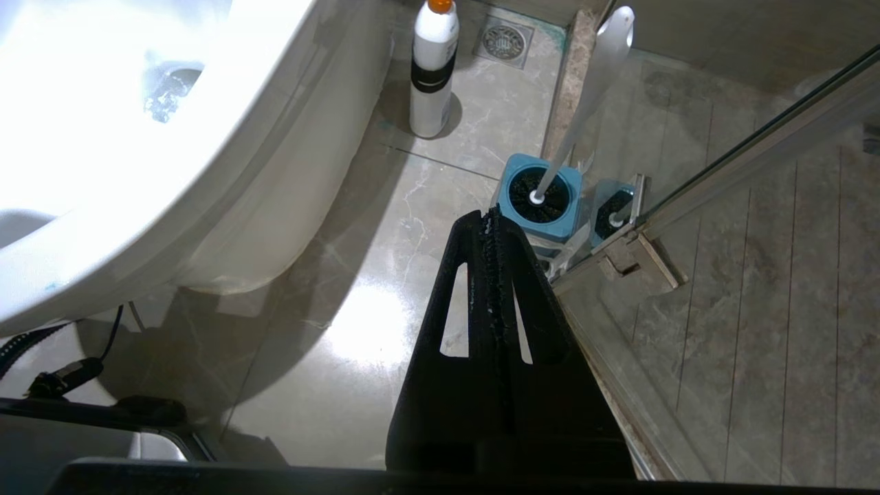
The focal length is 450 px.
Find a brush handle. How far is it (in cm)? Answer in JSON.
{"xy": [615, 31], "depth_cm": 32.6}
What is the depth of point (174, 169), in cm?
29.6
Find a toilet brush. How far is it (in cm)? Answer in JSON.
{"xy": [539, 193], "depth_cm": 56.6}
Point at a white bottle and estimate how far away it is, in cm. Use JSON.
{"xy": [435, 42], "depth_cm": 55.9}
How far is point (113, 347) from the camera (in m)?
0.633
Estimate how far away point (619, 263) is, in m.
0.430
